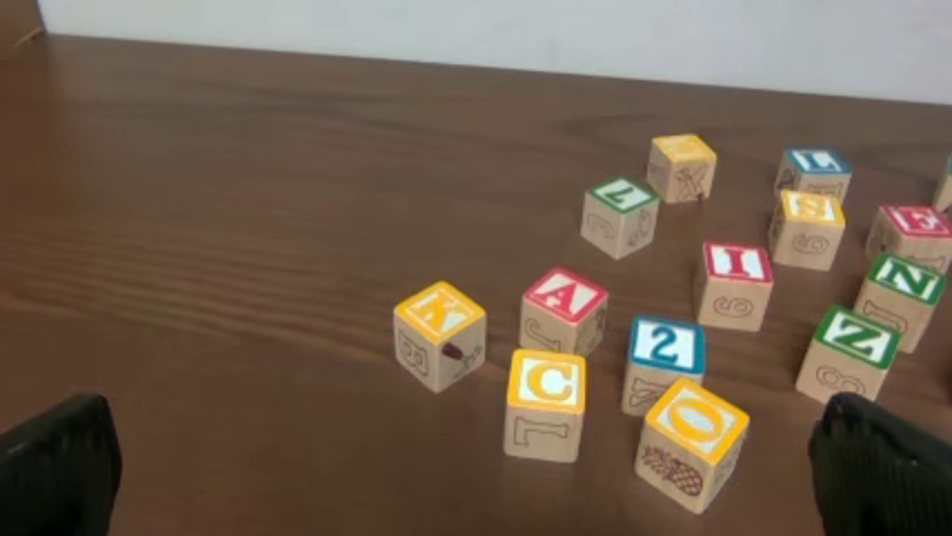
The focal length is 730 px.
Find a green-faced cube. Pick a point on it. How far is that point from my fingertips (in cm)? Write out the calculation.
Where the fingertips would meet: pixel (451, 436), depth ≈ 9.5 cm
Green-faced cube: pixel (619, 203), depth ≈ 38.9 cm
Forward = object depth - fingertip depth = 38.9 - 9.5 = 29.4 cm
Right of the fingertips ≈ 8.7 cm
Down from the fingertips ≈ -2.2 cm
Distance = √(forward² + right² + down²) = √(29.4² + 8.7² + (-2.2)²) = 30.7 cm
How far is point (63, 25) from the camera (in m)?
0.70
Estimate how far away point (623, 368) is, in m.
0.33
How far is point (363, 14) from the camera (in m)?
0.63
